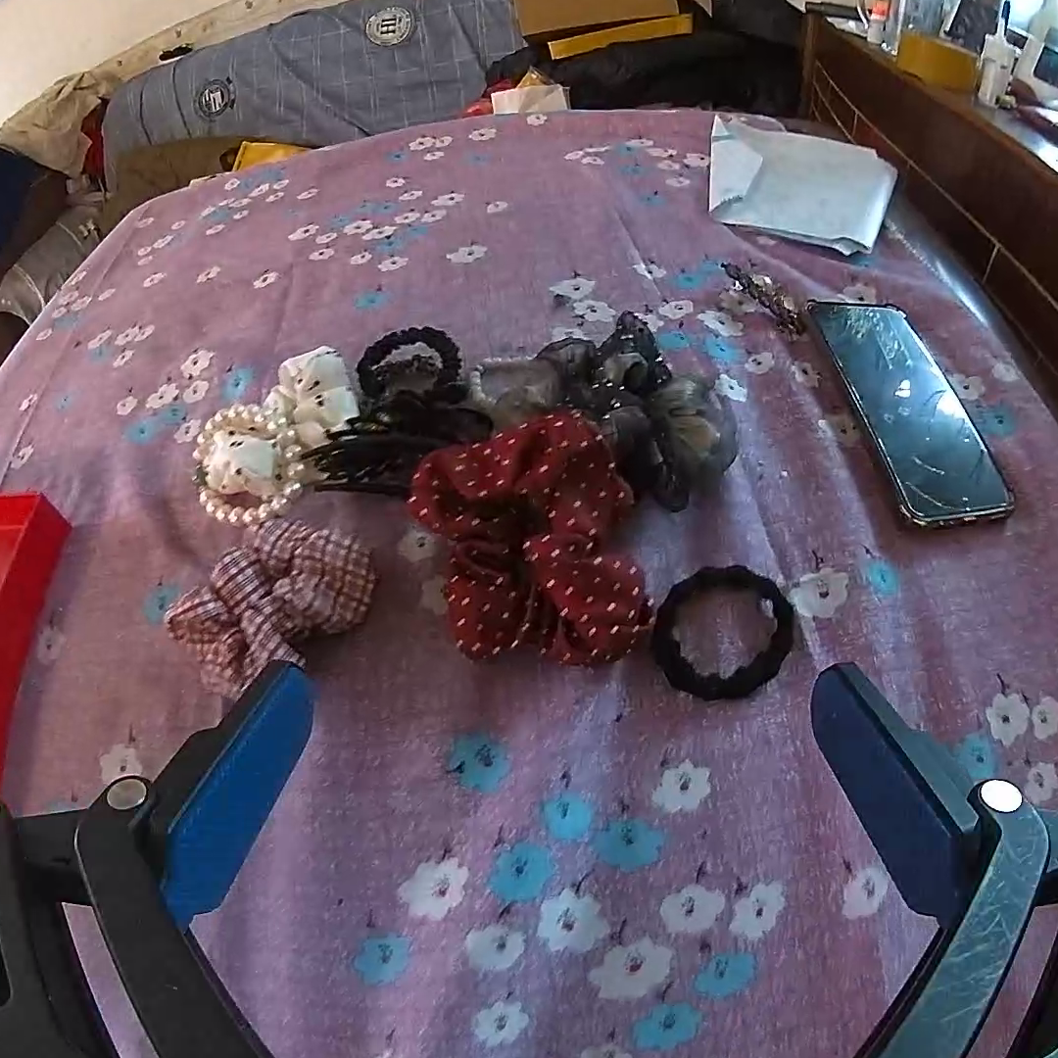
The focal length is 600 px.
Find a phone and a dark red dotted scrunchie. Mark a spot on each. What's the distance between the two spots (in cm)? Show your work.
Phone: at (940, 466), depth ≈ 25.6 cm
Dark red dotted scrunchie: at (526, 502), depth ≈ 21.4 cm
Gap in the image plane ≈ 20.0 cm
Depth gap = 25.6 - 21.4 = 4.2 cm
Total distance = sqrt(gap in the image plane^2 + depth gap^2) = sqrt(20.0^2 + 4.2^2) = 20.4 cm
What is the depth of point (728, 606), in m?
0.23
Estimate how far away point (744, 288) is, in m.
0.35
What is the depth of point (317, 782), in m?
0.20
